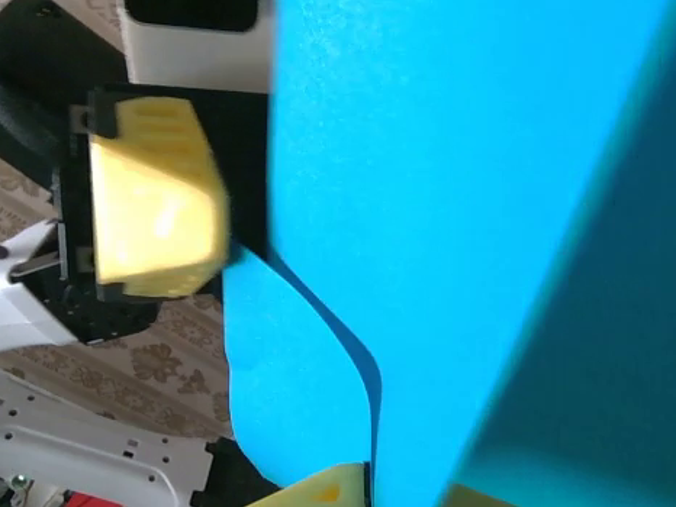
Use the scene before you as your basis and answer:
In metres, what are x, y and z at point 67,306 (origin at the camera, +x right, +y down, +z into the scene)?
(-0.143, 0.028, 0.305)

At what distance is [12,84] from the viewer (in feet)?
0.769

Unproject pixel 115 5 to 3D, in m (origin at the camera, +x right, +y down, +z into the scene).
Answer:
(-0.237, -0.265, 0.622)

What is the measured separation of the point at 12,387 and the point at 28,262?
0.192 m

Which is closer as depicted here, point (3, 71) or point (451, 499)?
point (451, 499)

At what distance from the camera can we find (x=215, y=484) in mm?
474

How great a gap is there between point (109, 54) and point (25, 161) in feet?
0.207

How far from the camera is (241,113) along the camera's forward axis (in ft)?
0.629

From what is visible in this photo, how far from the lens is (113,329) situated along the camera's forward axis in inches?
12.22

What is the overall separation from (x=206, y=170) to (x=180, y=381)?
74.9cm

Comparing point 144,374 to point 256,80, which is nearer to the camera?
point 256,80

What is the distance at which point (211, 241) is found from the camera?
12.2 centimetres

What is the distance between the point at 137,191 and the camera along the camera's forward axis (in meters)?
0.128

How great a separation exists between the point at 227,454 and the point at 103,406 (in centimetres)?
40.5

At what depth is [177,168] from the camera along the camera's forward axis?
127 millimetres

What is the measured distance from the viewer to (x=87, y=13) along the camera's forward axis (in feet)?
2.045

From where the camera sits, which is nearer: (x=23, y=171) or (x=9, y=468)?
(x=23, y=171)
